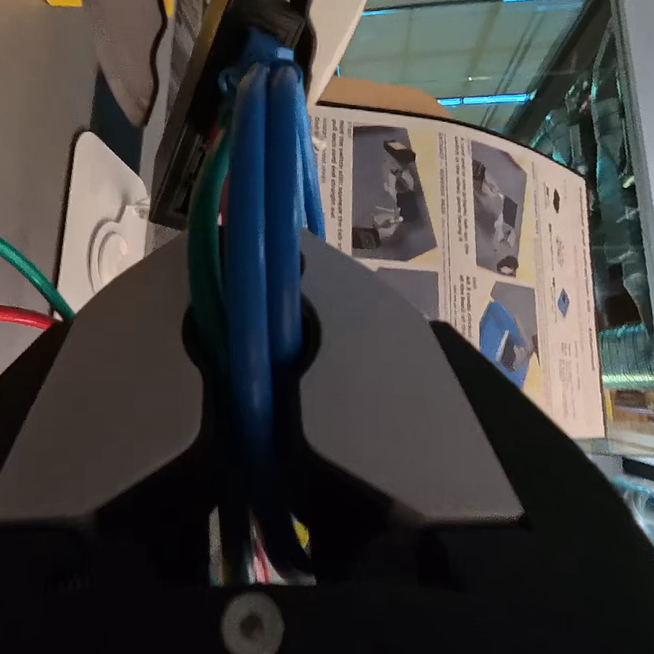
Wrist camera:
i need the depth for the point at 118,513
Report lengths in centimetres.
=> 6.5 centimetres
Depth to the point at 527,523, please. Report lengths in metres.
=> 0.070 metres
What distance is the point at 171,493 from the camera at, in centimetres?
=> 7.0 centimetres
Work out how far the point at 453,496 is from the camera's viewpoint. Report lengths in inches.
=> 2.8 inches
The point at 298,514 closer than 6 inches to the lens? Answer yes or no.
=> Yes
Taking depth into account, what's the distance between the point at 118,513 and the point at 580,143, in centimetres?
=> 478.9 centimetres
